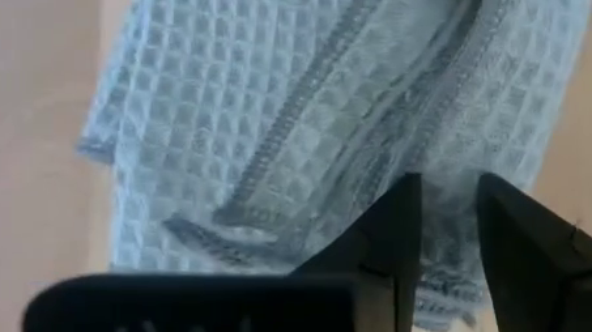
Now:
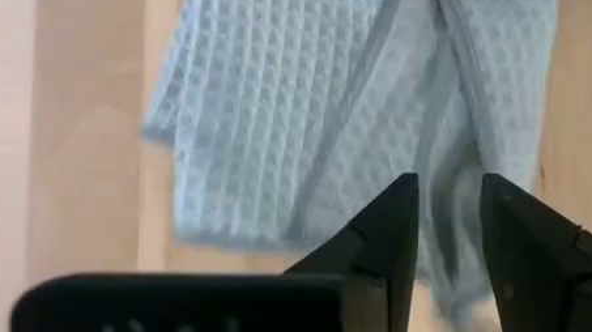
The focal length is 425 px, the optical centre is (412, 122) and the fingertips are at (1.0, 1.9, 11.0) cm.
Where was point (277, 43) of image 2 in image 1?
[246, 38]
